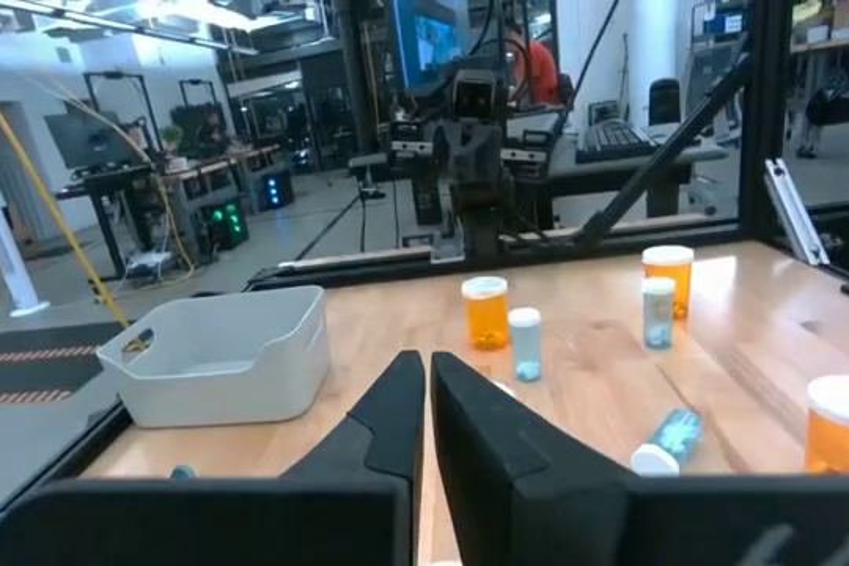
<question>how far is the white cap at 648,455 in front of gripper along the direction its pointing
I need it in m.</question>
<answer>The white cap at 648,455: 0.157 m.</answer>
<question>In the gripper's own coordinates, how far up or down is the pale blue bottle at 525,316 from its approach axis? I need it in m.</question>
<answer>The gripper should go 0.115 m down.</answer>
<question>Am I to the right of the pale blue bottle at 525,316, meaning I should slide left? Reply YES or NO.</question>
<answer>NO.</answer>
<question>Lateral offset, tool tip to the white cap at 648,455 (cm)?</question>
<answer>I'd say 15.0 cm right.</answer>
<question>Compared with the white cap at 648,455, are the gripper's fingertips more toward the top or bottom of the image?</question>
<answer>The gripper's fingertips are nearer the top of the image than the white cap at 648,455.</answer>
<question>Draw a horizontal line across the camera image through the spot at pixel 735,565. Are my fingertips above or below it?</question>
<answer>In the camera image, the fingertips are above the spot at pixel 735,565.</answer>
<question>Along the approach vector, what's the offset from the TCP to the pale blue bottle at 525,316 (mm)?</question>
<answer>Approximately 303 mm.</answer>
